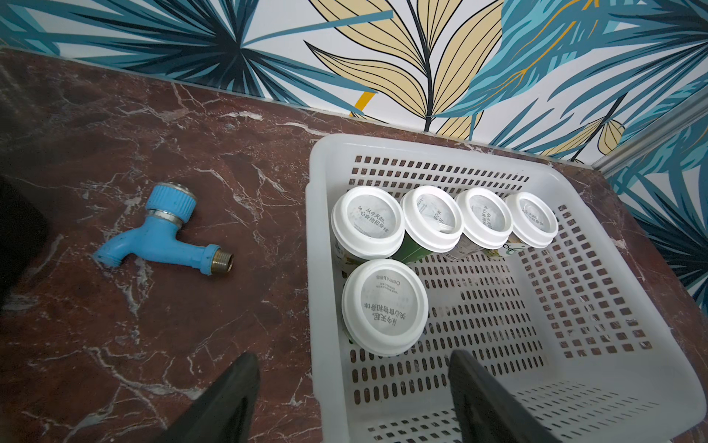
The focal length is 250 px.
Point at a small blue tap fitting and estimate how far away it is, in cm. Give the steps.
Position in the image: (151, 242)
Endpoints: (162, 262), (169, 182)
Apparent span = √((169 - 162)² + (262 - 182)²) = 80 px
Physical span ≈ 7.1 cm
Distance = focal length × physical span / apparent span = 250 × 7.1 / 80 = 22.2 cm
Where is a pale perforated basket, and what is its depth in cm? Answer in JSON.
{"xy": [551, 314], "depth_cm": 32.3}
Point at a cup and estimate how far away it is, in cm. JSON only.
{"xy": [384, 297], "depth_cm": 20.8}
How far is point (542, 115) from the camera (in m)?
0.521
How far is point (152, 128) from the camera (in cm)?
31.1
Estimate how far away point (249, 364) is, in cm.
8.7
